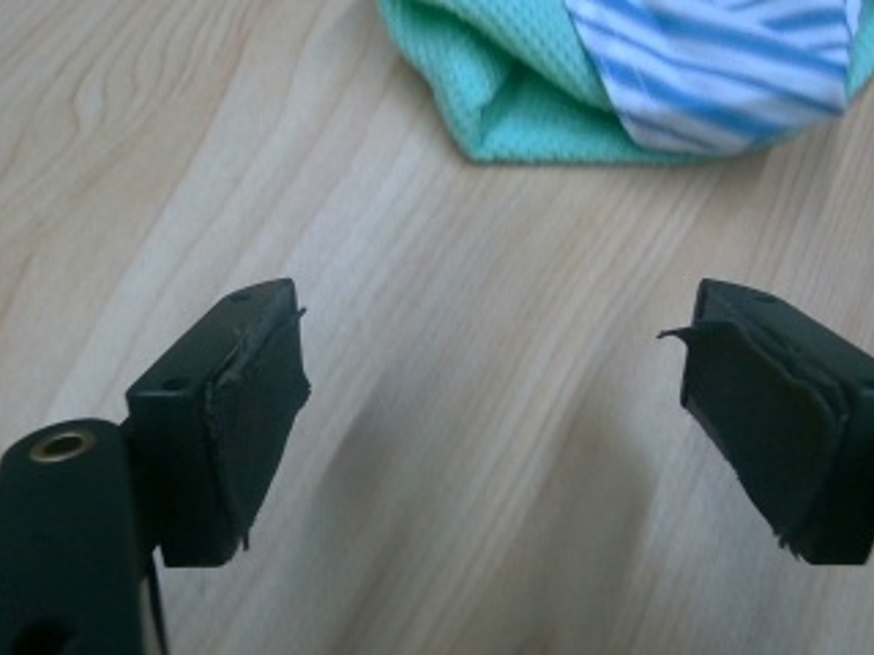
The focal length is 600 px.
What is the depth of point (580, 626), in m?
0.105
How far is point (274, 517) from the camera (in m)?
0.112
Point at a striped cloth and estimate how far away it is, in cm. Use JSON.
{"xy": [719, 69], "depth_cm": 12.7}
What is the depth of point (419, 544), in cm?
11.0
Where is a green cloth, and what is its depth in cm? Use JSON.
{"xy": [495, 50], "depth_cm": 14.1}
